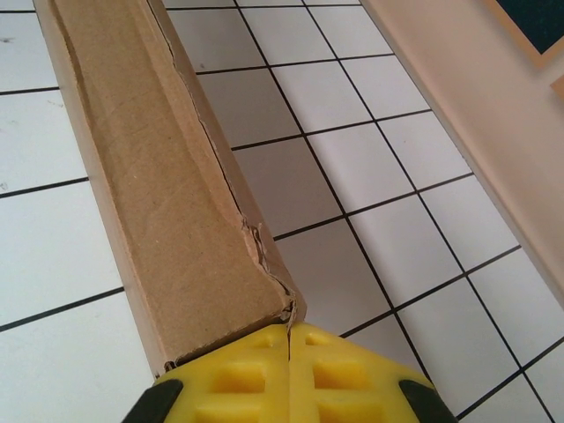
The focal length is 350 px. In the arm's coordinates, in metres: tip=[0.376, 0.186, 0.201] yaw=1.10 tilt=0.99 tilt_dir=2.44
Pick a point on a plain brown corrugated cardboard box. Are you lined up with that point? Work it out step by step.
Plain brown corrugated cardboard box: pixel (204, 273)
Going straight down, the gripper lands at: (204, 379)
Offset right in the picture ≈ -0.023 m
Offset up in the picture ≈ 0.021 m
Picture right, in the arm's axes = (cos(yaw), sin(yaw)) = (cos(1.10), sin(1.10)) = (0.454, 0.891)
Picture up, in the arm's axes = (-sin(yaw), cos(yaw)) = (-0.891, 0.454)
Move = offset right × picture right + offset up × picture up = -0.023 × (0.454, 0.891) + 0.021 × (-0.891, 0.454) = (-0.029, -0.011) m
Goal = tip + move = (0.376, 0.186) + (-0.029, -0.011) = (0.347, 0.175) m
Length of the move = √((-0.029)² + (-0.011)²) = 0.031 m
Lined up (within 0.02 m)? 0.031 ≥ 0.02, so no
